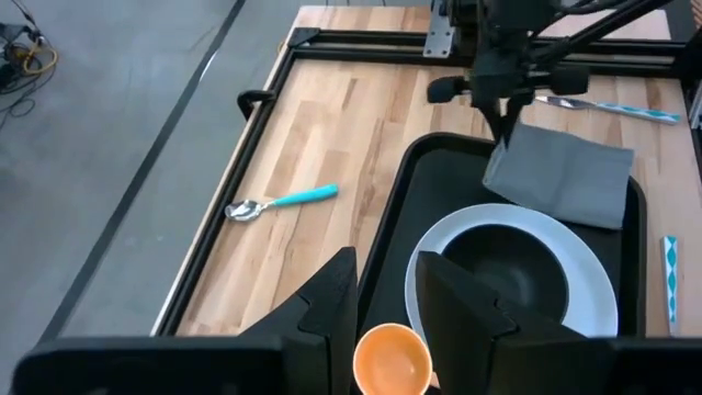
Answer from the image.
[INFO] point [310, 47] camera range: 84.6 cm
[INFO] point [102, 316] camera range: 150.3 cm
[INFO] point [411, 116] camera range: 69.6 cm
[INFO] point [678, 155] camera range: 58.5 cm
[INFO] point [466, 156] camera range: 62.1 cm
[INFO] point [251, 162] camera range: 70.4 cm
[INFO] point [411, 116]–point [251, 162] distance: 32.8 cm
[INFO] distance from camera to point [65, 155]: 202.8 cm
